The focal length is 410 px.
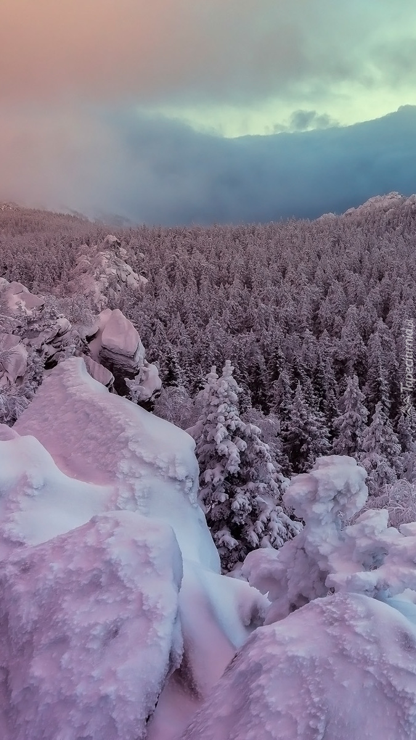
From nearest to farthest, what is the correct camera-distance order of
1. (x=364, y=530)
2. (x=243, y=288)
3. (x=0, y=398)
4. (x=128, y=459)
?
1. (x=364, y=530)
2. (x=128, y=459)
3. (x=0, y=398)
4. (x=243, y=288)

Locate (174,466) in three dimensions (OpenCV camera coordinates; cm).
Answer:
(-79, 226, 961)

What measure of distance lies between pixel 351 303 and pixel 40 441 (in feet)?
191

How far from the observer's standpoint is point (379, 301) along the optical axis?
60.2 m

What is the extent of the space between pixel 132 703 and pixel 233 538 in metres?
10.6

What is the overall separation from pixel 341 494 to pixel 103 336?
20.2 meters

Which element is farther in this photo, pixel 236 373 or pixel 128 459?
pixel 236 373

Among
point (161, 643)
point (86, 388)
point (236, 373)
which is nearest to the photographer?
point (161, 643)

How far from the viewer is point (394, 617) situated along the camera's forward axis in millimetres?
4414

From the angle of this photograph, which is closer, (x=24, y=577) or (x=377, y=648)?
(x=377, y=648)

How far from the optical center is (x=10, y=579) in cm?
549

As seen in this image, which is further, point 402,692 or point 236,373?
point 236,373

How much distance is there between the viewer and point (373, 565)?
19.0 ft

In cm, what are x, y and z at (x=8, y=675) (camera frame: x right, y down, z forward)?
(-234, 360, 483)

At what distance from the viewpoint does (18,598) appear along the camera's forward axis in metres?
5.24

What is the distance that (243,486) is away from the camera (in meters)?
14.9

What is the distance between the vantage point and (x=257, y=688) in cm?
400

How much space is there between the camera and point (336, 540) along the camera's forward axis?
6.41m

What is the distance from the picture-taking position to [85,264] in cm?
7469

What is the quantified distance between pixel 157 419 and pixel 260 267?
69287 millimetres

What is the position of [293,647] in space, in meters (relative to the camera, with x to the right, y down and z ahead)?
(0.88, 2.85, 4.22)

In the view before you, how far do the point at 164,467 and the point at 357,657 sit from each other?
6067 millimetres

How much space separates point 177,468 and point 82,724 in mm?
5582
